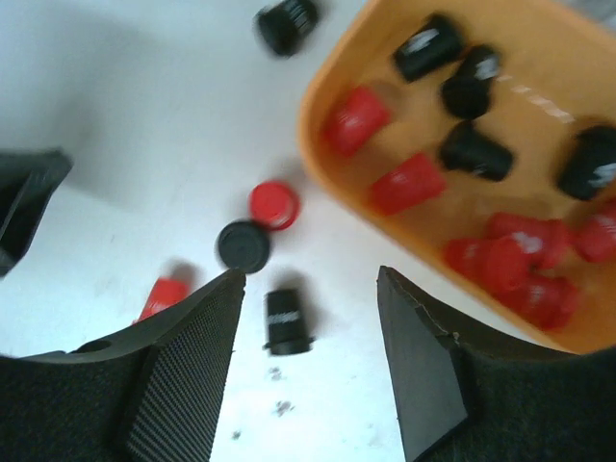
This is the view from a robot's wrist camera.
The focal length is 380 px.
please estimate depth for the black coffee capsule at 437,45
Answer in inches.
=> 10 inches
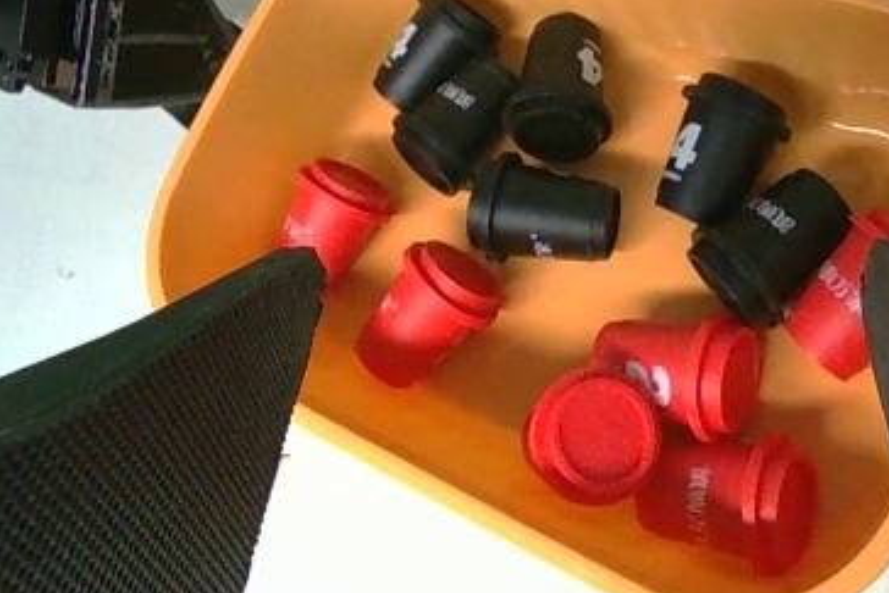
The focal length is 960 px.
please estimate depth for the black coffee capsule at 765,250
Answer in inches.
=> 11 inches
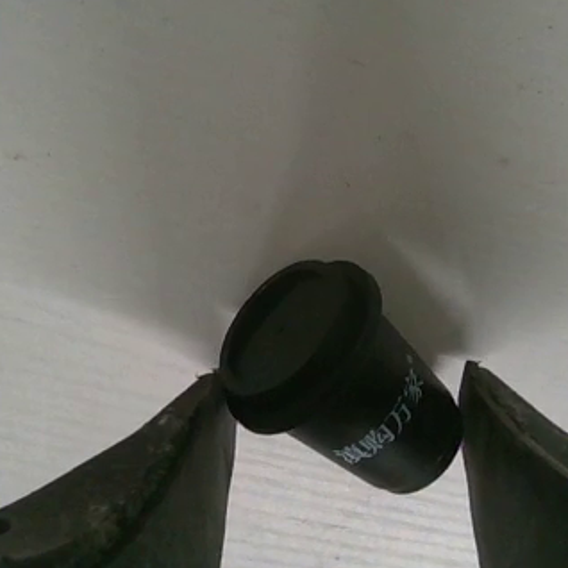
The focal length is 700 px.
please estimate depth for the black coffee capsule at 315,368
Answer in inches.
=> 5 inches
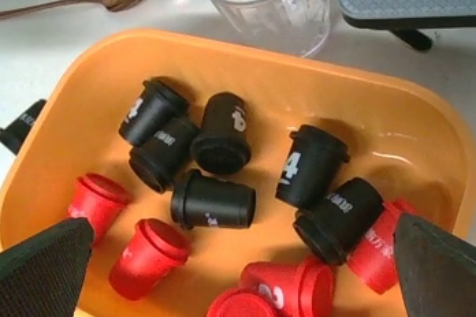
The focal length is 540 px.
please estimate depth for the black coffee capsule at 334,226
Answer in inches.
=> 11 inches
